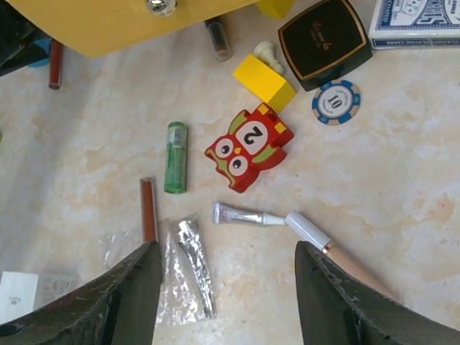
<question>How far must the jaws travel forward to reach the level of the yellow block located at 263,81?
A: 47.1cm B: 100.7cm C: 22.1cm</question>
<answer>C</answer>
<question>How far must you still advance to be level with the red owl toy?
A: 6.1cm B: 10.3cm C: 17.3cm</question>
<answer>C</answer>
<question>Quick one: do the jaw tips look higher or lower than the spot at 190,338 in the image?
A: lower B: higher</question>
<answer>B</answer>
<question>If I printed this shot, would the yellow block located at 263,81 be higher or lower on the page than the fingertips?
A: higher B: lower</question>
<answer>A</answer>
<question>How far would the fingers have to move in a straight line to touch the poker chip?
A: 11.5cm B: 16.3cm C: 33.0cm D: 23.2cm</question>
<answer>D</answer>
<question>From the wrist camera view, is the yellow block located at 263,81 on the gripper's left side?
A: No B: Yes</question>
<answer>A</answer>
